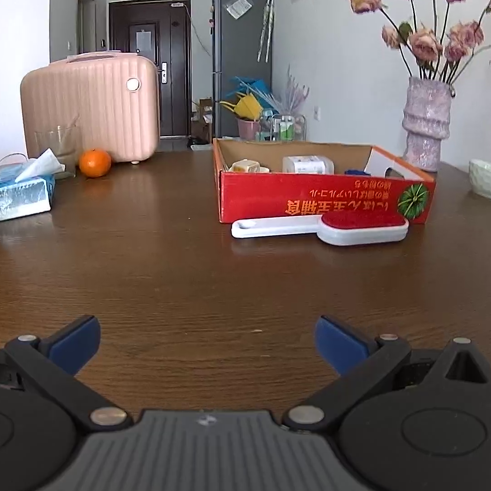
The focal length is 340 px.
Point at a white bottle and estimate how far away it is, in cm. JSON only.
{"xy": [308, 164], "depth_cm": 55.4}
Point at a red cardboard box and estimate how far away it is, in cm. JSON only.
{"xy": [324, 201], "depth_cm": 41.8}
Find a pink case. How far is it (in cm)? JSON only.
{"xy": [93, 112], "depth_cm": 63.1}
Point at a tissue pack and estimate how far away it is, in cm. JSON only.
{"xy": [21, 194], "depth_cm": 45.0}
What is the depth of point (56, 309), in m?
0.28
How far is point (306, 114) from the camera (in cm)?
215.9
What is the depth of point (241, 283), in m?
0.32
